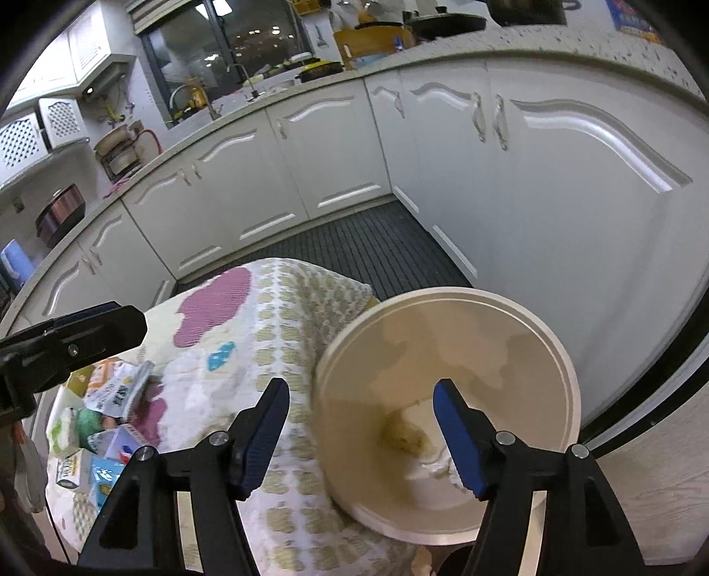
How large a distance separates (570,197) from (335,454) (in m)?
0.455

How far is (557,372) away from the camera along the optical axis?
21.5cm

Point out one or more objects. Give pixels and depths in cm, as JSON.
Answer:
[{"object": "round beige plastic bin", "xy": [447, 298], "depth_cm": 30.7}]

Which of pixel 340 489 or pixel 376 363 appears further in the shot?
pixel 376 363

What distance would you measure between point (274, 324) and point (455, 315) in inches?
8.18

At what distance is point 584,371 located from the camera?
0.363m

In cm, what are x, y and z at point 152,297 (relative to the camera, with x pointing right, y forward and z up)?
(-109.7, 117.1, 9.8)

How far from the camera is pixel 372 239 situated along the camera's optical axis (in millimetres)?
1206

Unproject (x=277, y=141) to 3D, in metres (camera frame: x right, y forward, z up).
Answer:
(-0.372, 1.053, 0.811)

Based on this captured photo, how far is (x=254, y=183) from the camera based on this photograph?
1.174 m

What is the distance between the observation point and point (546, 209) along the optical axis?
0.351 metres

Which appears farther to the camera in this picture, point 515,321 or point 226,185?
point 226,185

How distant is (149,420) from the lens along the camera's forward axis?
0.208 metres

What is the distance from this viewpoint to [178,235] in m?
1.245

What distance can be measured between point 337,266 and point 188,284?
0.964 m

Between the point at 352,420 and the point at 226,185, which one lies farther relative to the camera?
the point at 226,185

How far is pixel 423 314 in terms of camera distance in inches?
12.74

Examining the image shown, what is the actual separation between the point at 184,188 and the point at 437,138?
119.4 cm
